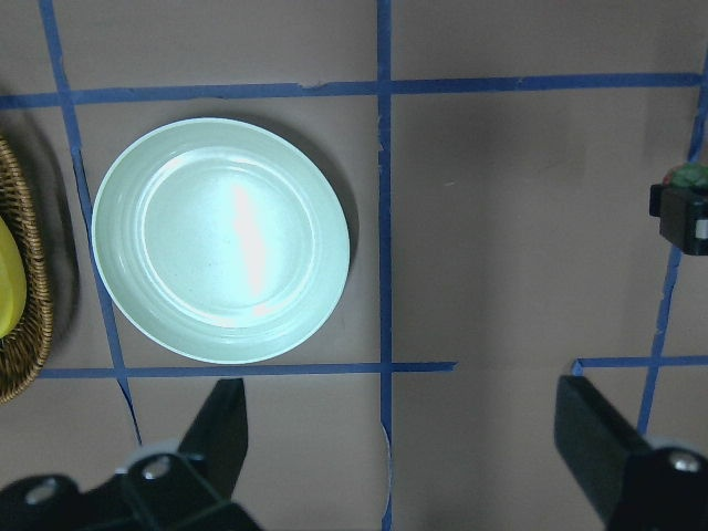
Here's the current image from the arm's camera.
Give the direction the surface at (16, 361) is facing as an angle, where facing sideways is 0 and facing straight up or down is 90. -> About 51 deg.
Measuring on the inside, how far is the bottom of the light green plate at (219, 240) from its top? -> About 0.7in.
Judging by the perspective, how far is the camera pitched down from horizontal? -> About 70 deg.
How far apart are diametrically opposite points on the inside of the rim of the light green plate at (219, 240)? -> About 7.4in.
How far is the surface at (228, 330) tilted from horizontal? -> About 17 deg.
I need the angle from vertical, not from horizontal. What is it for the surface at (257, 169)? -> About 77 deg.
